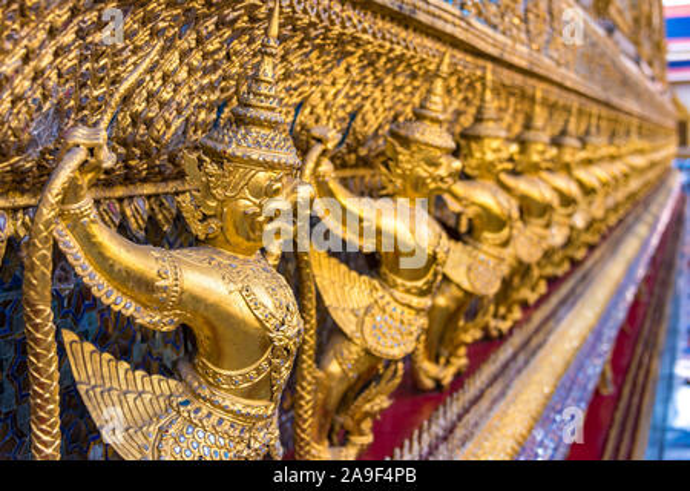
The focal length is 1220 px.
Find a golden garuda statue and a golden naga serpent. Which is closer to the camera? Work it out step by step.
Golden garuda statue: pixel (385, 293), depth ≈ 315.3 cm
Golden naga serpent: pixel (45, 276), depth ≈ 194.9 cm
Comparison: 194.9 < 315.3
Closer: golden naga serpent
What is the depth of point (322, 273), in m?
3.120
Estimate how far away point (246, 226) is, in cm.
225.3
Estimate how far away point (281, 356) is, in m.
2.314
